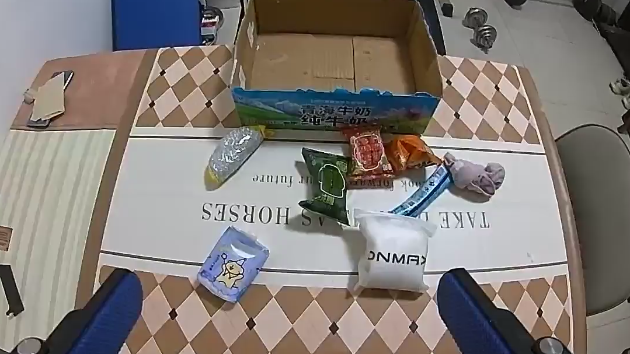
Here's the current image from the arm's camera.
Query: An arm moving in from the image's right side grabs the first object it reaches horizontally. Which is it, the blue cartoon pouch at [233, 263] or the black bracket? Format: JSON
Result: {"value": "the blue cartoon pouch"}
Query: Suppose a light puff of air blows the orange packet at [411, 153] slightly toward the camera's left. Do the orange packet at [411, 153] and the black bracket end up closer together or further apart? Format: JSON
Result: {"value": "closer together"}
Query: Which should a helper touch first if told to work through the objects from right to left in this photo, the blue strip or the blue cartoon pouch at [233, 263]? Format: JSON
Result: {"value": "the blue strip"}
